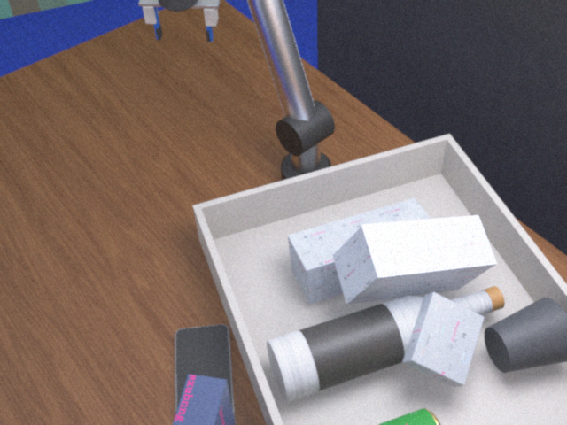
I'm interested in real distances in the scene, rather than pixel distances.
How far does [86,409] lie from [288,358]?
0.26 meters

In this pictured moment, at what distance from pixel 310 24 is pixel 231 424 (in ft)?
7.44

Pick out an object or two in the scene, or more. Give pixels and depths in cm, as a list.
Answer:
- cup [529, 337]: 85.0 cm

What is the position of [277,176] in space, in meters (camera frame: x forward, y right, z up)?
(1.150, -0.009, 0.057)

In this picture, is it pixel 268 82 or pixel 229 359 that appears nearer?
pixel 229 359

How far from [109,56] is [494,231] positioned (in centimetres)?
79.8

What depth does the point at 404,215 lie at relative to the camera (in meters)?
0.99

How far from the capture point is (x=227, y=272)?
3.352 ft

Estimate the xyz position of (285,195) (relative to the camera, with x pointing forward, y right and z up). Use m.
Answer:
(1.048, 0.003, 0.025)

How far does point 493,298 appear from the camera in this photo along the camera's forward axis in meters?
0.91

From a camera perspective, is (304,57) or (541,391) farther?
(304,57)

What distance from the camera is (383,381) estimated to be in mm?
898

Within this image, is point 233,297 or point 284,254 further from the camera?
point 284,254

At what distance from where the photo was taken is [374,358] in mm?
858

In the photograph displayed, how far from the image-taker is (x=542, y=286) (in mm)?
935

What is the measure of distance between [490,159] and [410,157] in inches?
19.79

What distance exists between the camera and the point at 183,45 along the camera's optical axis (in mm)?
1400

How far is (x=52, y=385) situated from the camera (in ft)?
3.00
